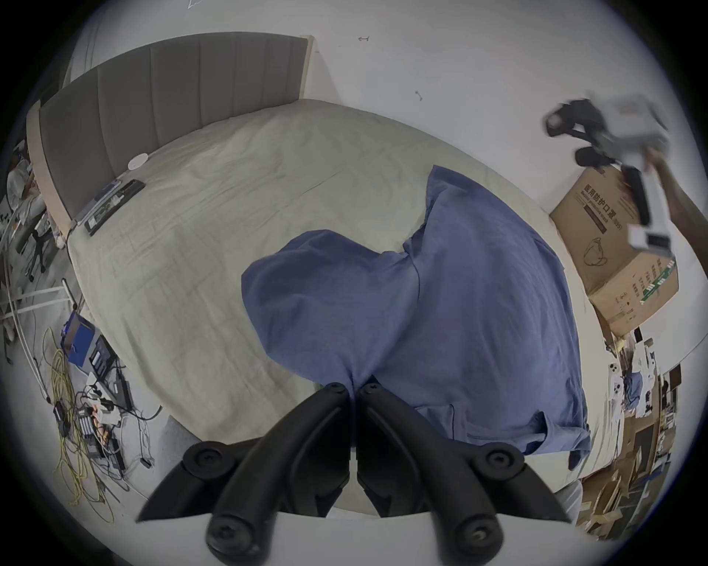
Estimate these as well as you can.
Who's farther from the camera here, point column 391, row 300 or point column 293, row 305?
Point column 391, row 300
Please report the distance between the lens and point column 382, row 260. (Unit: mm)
246 mm
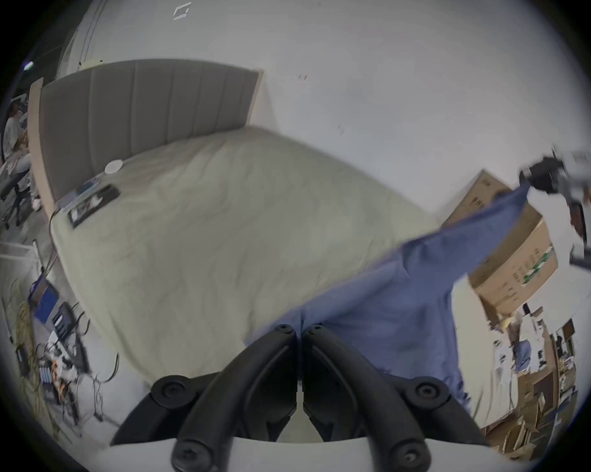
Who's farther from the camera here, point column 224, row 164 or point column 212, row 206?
Point column 224, row 164
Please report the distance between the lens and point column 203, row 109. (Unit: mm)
625 mm
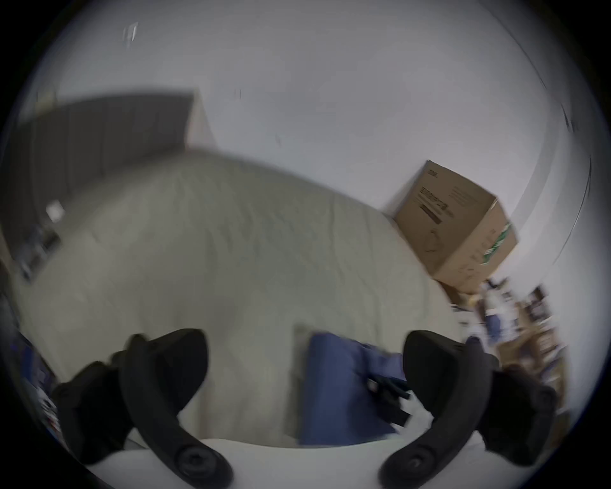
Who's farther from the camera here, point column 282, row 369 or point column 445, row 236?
Point column 445, row 236
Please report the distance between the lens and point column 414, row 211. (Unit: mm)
985 mm
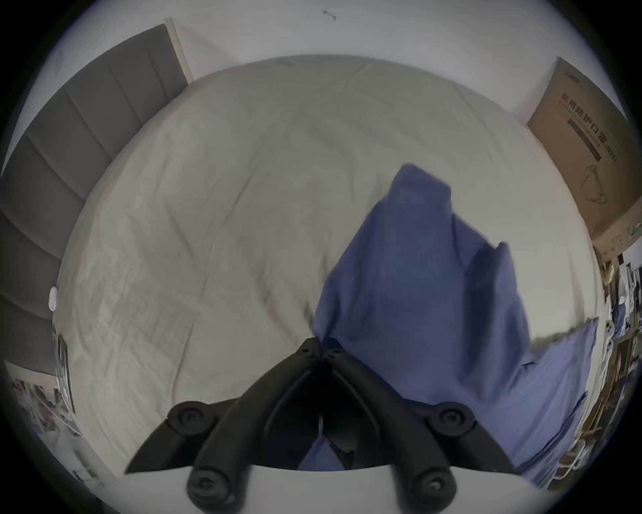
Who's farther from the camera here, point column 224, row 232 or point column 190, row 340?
Point column 224, row 232
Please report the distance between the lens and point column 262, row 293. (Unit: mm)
120 mm
